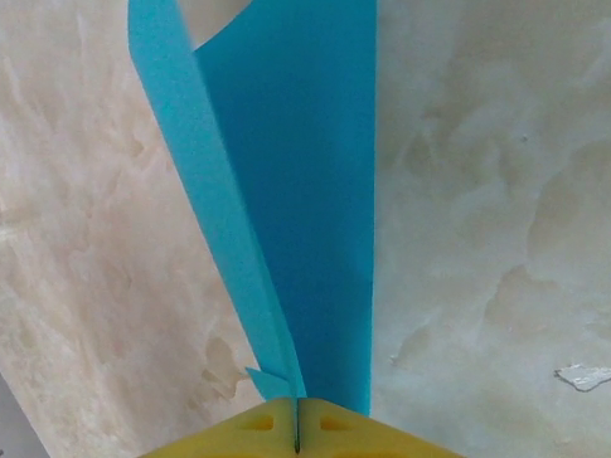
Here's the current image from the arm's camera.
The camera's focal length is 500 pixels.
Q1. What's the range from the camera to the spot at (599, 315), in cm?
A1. roughly 11.2cm

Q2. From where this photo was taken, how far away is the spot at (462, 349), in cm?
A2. roughly 14.0cm

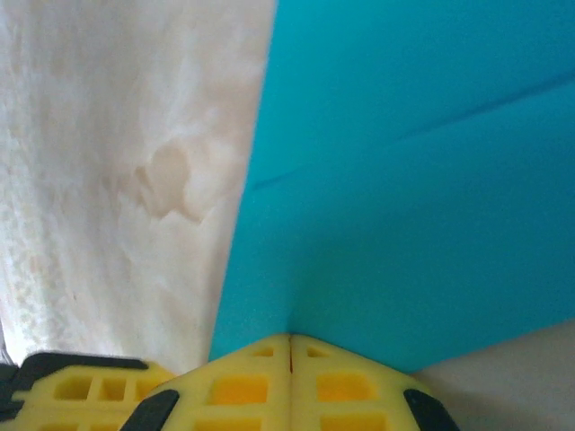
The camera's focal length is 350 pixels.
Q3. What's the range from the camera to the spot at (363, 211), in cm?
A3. roughly 7.3cm

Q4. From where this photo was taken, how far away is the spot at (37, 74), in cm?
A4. roughly 21.0cm

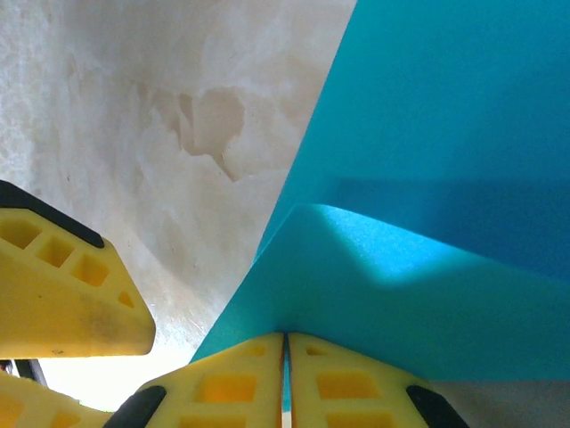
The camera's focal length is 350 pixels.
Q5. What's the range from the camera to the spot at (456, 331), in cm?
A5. roughly 6.4cm

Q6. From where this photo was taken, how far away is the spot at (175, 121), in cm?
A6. roughly 14.0cm

